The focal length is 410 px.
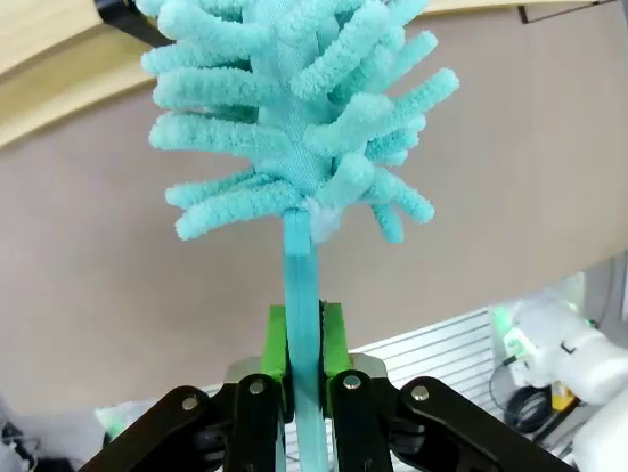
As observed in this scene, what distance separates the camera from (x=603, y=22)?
0.467m

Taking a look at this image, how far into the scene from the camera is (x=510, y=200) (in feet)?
1.758

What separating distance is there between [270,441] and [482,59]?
0.528 meters

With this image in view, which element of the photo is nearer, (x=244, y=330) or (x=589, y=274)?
(x=244, y=330)

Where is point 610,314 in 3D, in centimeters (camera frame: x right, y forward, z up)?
(151.0, 170.4, -40.1)

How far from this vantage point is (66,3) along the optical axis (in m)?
0.228

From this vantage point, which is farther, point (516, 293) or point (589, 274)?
point (589, 274)

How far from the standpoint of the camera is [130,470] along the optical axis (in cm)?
8.1

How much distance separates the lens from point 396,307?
1.852 ft

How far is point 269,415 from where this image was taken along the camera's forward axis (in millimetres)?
96

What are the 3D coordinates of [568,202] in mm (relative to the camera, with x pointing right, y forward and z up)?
(387, 547, 50)

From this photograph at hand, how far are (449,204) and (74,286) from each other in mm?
525

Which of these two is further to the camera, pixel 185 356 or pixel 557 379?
pixel 557 379

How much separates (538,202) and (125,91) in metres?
0.576

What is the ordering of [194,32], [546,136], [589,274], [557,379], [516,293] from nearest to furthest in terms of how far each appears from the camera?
[194,32], [546,136], [516,293], [557,379], [589,274]

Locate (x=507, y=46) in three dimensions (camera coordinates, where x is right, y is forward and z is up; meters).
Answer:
(0.260, 0.471, 0.252)

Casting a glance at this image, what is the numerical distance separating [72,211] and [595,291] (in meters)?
2.053

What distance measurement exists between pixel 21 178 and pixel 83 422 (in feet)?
5.014

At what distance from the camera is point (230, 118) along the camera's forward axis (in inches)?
4.51

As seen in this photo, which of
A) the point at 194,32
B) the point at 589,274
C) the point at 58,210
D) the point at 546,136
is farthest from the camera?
the point at 589,274

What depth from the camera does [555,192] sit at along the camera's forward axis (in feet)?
1.770

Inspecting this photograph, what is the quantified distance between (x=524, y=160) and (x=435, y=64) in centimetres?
18.5

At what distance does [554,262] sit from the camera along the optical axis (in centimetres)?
57.5
